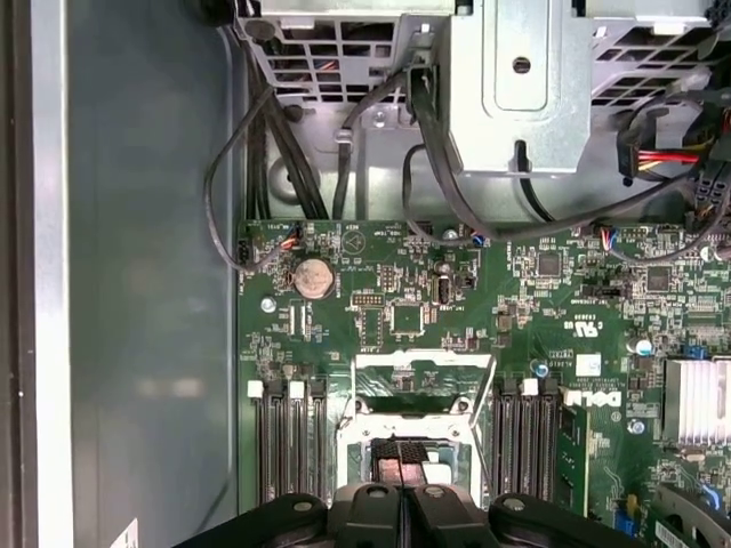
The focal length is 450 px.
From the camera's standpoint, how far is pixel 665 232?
23.5cm

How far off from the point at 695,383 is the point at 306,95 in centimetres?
24.4

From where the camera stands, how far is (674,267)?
0.236 meters

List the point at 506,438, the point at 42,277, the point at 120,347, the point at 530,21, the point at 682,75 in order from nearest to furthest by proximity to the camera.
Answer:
the point at 42,277 < the point at 120,347 < the point at 530,21 < the point at 682,75 < the point at 506,438

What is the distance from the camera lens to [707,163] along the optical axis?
149mm

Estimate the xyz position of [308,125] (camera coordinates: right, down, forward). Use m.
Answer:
(-0.032, -0.086, 0.251)

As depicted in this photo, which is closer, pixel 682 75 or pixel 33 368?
pixel 33 368

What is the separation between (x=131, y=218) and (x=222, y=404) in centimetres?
12.0

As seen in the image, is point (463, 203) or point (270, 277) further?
point (270, 277)

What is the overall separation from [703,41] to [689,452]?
199mm

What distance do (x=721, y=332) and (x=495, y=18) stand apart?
0.671ft

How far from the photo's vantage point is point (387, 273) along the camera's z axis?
0.236 metres

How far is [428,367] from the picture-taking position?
0.237 m

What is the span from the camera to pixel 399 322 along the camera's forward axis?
0.776ft

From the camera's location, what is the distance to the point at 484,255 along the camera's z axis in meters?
0.236

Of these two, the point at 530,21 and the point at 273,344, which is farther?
the point at 273,344

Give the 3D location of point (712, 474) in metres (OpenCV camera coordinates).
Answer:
(0.186, 0.104, 0.239)

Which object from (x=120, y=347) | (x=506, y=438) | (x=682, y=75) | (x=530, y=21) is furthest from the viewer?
(x=506, y=438)

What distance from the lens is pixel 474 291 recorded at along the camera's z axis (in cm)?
23.6

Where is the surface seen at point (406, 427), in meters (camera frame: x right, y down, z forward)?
(0.021, 0.075, 0.229)

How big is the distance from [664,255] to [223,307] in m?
0.230

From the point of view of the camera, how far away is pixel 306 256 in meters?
0.235

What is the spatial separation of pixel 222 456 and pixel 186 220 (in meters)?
0.118
